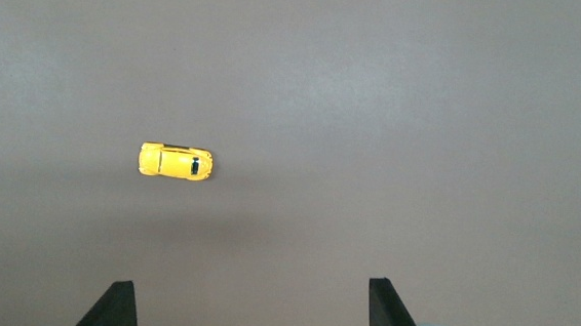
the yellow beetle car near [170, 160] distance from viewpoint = 55.4 centimeters.
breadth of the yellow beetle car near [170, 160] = 4.5 centimeters.
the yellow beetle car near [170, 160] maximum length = 10.4 centimeters.
